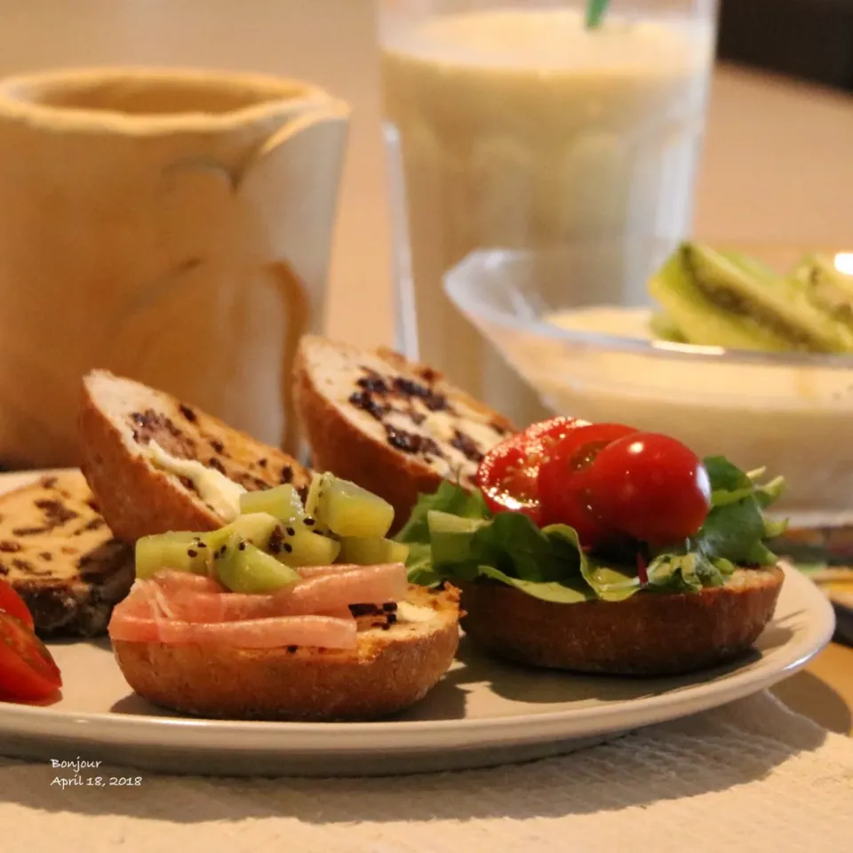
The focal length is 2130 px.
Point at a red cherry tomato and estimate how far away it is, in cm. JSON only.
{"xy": [649, 488], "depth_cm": 41.0}
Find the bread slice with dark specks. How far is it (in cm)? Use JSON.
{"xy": [180, 438], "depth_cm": 46.6}
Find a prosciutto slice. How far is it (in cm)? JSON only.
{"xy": [256, 614], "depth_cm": 38.8}
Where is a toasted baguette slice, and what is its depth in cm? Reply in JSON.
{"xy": [302, 672], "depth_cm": 38.2}
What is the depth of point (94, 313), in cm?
51.6
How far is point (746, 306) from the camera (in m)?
0.555
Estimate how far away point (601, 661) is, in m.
0.415
